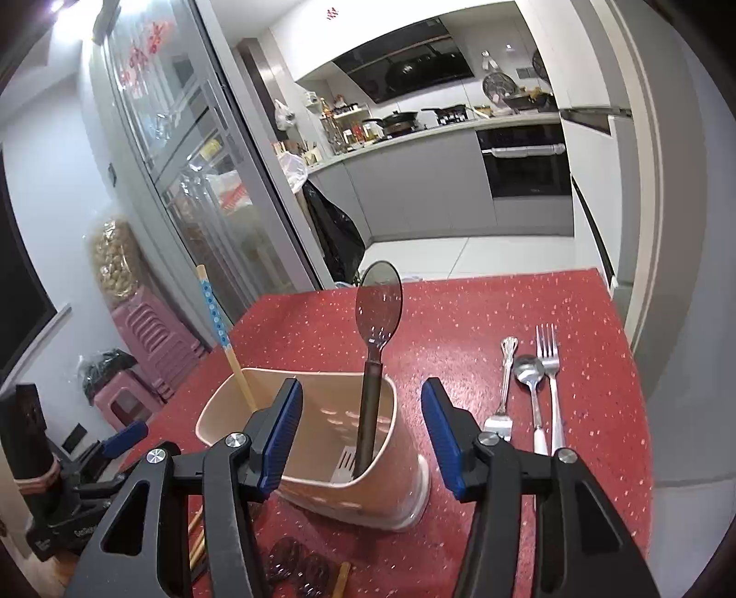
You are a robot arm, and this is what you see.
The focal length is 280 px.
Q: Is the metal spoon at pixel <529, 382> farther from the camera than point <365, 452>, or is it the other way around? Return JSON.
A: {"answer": "metal spoon at pixel <529, 382>"}
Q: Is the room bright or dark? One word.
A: Bright
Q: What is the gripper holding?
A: The gripper is open and isn't holding anything.
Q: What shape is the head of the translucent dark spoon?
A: Oval
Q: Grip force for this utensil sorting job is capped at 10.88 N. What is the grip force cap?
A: 10.88 N
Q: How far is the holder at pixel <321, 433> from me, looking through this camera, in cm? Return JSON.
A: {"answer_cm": 23.8}
